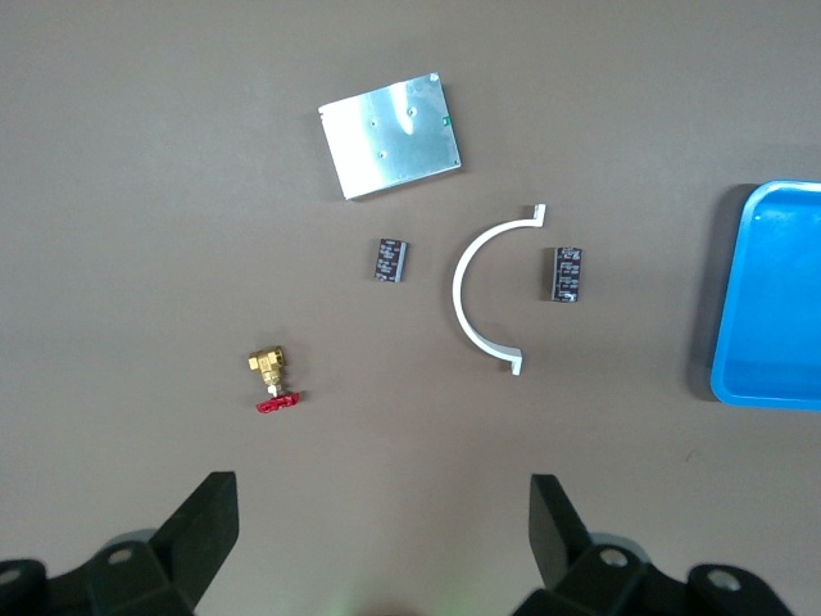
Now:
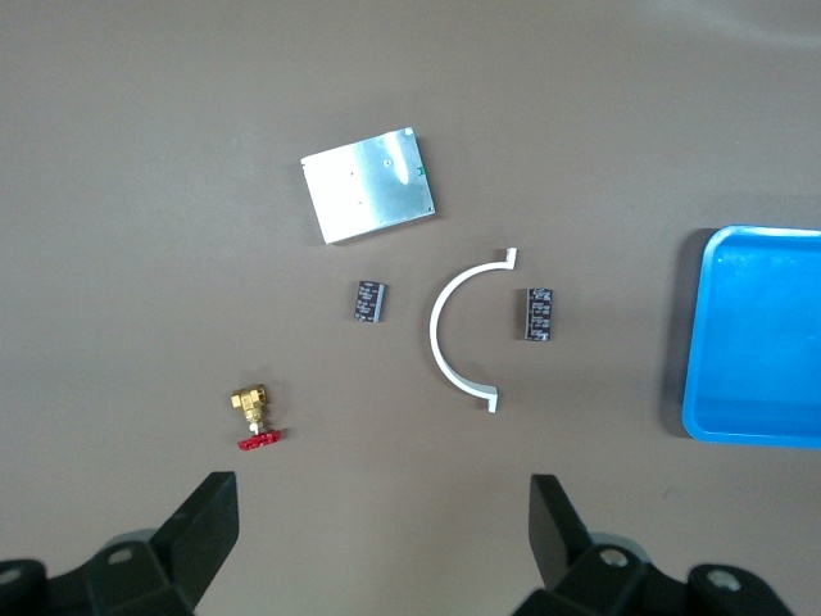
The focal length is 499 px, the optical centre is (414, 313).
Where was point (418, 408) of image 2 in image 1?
[440, 371]
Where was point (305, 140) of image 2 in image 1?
[323, 87]
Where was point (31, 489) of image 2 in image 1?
[49, 450]
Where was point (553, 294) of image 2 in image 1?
[582, 253]
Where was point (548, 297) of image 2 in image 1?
[577, 256]
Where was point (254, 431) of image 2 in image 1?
[273, 394]
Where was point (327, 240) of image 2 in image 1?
[347, 196]
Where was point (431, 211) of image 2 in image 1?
[457, 164]
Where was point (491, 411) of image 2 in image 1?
[515, 373]
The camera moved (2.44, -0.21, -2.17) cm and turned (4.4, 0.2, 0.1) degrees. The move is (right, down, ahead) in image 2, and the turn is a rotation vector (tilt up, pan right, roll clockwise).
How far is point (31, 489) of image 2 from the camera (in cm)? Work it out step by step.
Same point in image 1: (49, 450)
Lens distortion: small
Without the rotation = (49, 450) rotated by (-4.4, -0.2, -0.1) degrees = (38, 493)
Shift in x = 38 - 31 = 7 px, too small to triangulate
Depth: about 64.3 cm
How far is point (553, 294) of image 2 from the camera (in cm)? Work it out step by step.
Same point in image 1: (582, 253)
Lens distortion: small
Without the rotation = (582, 253) rotated by (-4.4, -0.2, -0.1) degrees = (579, 291)
Shift in x = 579 - 553 = 26 px
Pixels from centre = 579 - 414 = 165 px
Depth = (focal length * move right - pixels from centre * move ahead) / shift = (499 * 2.44 - 165 * (-2.17)) / 26 = (1217.56 - (-358.05)) / 26 = 1575.61 / 26 = 60.6 cm
